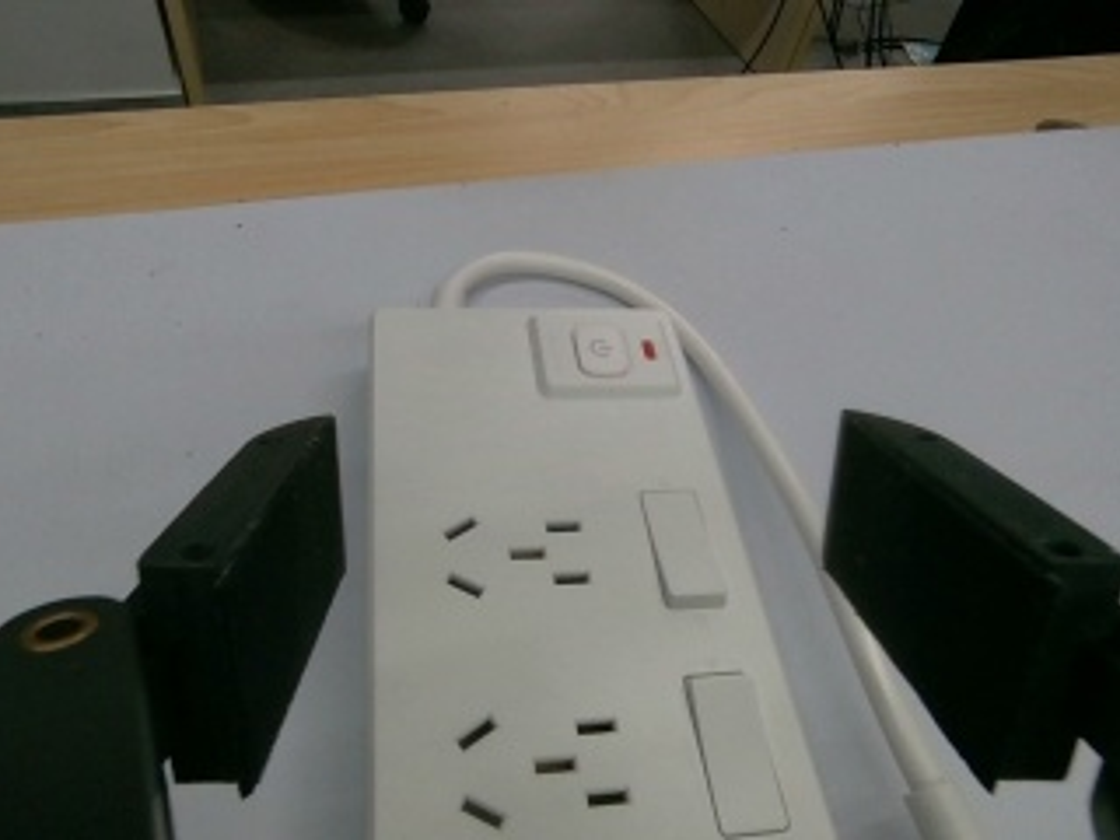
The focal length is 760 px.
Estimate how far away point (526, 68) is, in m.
1.493
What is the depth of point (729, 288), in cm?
26.7
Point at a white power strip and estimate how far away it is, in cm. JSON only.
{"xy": [589, 715], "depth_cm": 14.8}
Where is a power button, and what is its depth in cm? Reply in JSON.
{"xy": [600, 341], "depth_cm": 20.5}
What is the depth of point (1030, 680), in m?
0.072
